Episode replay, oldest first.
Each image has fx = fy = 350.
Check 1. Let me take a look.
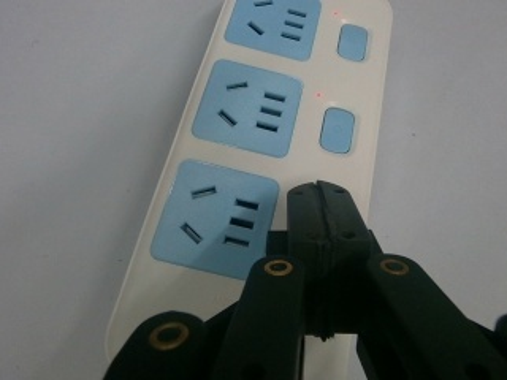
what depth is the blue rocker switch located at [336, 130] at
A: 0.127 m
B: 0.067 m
A
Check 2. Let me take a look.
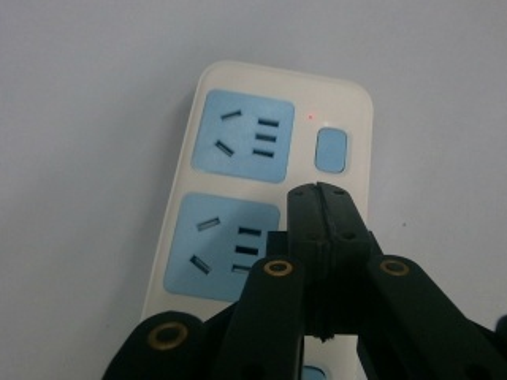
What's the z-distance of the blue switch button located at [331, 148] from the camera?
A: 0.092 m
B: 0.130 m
B
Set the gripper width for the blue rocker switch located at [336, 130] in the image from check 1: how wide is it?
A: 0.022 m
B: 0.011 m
B
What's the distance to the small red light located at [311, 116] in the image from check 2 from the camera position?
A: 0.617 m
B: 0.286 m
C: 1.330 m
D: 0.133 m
D
